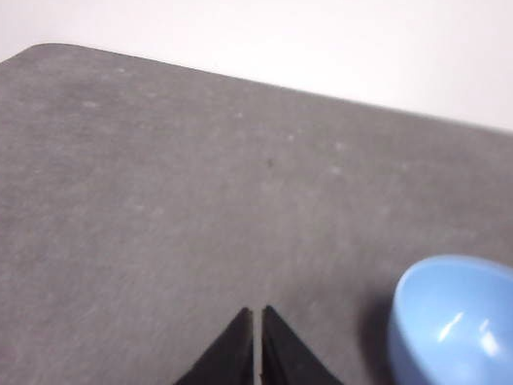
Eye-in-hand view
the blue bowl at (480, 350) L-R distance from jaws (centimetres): right by 15
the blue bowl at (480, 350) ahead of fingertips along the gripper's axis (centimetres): 14
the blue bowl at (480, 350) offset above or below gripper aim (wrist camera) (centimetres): down by 12
